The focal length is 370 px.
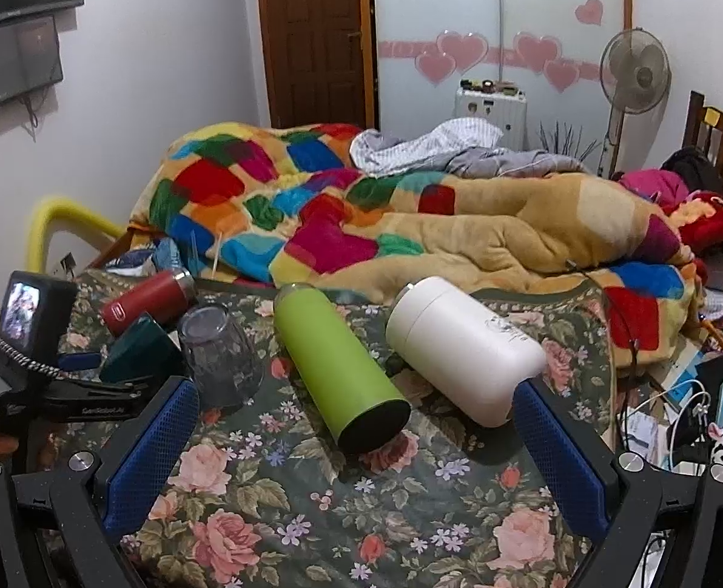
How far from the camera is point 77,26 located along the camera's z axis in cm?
87.8

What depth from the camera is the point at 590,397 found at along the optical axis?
366mm

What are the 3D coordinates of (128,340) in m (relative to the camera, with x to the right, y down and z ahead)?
(-0.231, 0.049, 0.319)

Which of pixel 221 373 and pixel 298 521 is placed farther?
pixel 221 373

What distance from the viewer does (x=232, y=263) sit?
0.665m

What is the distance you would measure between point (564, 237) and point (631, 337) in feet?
0.709

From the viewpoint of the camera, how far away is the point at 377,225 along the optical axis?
74.5 centimetres

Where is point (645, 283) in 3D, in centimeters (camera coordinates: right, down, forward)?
(49.8, -1.1, 51.8)

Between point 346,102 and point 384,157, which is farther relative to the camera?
point 346,102

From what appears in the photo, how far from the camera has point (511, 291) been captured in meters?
0.561

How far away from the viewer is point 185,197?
752mm

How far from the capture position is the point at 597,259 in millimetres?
586

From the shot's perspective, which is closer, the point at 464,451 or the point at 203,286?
the point at 464,451

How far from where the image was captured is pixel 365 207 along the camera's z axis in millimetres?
811

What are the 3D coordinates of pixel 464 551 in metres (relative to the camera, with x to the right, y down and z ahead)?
(0.077, 0.191, 0.222)

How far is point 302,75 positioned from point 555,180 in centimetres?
242.0

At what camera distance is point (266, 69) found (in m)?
2.406

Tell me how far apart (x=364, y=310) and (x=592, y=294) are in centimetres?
34.6

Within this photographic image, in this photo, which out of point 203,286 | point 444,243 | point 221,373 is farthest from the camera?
point 444,243

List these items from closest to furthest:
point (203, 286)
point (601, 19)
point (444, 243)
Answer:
point (203, 286) → point (444, 243) → point (601, 19)

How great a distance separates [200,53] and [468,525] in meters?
2.456

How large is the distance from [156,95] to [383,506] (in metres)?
2.017

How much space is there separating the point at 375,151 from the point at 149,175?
126.0cm
